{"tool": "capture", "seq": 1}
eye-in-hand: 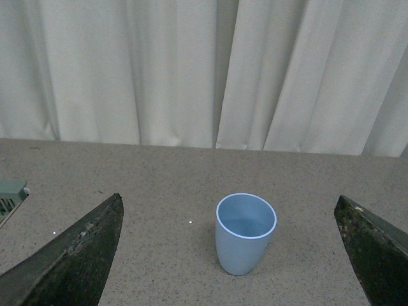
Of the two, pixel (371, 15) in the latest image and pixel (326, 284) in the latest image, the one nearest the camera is pixel (326, 284) in the latest image.
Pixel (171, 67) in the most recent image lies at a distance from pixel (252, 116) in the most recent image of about 22.2 centimeters.
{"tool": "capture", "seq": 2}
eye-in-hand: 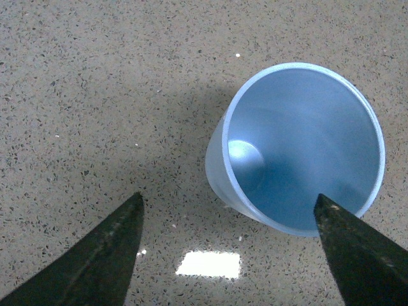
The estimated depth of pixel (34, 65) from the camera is 19.6 centimeters.
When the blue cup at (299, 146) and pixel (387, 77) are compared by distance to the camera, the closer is the blue cup at (299, 146).
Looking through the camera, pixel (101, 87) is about 20.2 centimeters away.
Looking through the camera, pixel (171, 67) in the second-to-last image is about 55.7 centimeters away.
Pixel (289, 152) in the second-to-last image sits 66.9 centimeters from the camera.
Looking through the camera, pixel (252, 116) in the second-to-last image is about 61.9 centimeters away.
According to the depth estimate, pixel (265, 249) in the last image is 20.3 centimeters from the camera.
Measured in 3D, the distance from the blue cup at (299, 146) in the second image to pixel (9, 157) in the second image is 20.3 centimeters.
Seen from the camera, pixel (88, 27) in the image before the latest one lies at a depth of 50.8 centimeters.
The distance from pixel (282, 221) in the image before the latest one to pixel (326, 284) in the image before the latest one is 12.5 centimeters.
